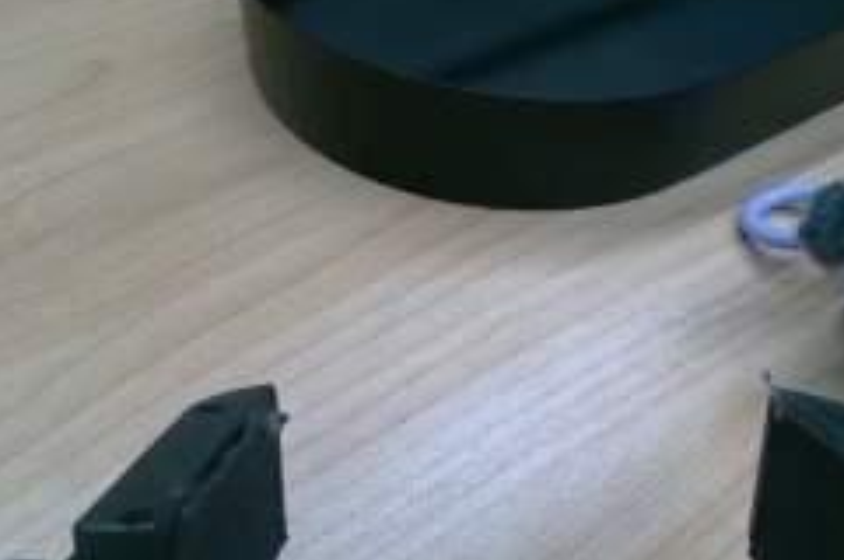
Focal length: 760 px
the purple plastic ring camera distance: 18.4 centimeters
